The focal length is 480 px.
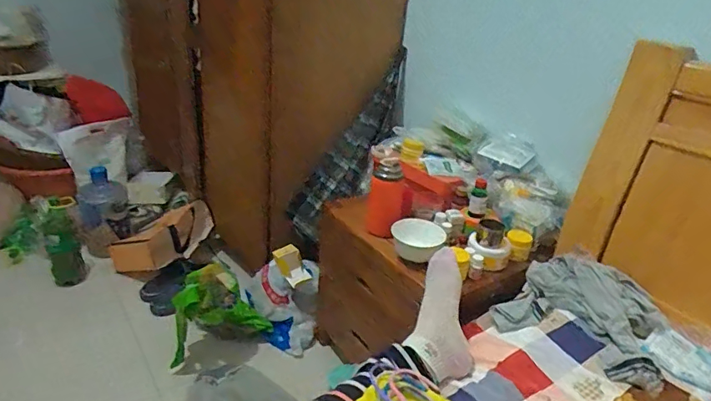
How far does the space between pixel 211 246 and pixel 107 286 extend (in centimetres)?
40.9

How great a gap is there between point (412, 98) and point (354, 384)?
106.1cm

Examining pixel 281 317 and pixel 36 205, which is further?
pixel 36 205

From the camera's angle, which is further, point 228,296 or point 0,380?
point 0,380

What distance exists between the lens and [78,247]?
1817mm

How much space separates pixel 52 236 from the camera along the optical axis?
1795mm

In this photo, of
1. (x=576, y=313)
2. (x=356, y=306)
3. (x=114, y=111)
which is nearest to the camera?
(x=576, y=313)

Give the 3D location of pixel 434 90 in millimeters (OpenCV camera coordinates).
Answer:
(250, -347, 1515)

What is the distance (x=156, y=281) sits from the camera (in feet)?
5.443

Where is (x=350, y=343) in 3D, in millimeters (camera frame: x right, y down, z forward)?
(-17, 447, 1496)

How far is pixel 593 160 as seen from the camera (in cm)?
108.3

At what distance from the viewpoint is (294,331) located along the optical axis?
59.96 inches

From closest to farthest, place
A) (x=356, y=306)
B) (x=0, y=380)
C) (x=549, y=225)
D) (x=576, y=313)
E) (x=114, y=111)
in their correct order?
(x=576, y=313)
(x=549, y=225)
(x=356, y=306)
(x=0, y=380)
(x=114, y=111)

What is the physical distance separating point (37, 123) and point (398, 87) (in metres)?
1.472

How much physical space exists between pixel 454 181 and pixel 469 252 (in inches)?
10.44

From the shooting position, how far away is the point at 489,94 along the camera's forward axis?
139.8 cm

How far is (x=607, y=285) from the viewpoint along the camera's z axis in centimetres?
93.8

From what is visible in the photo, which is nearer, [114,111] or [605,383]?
[605,383]

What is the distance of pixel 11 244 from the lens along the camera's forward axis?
1.834 metres

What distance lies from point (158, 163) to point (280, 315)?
1386mm

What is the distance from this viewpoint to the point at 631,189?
1.014 m

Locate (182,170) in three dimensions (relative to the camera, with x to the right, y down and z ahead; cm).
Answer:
(-94.3, -16.6, 260.8)

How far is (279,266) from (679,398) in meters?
1.070
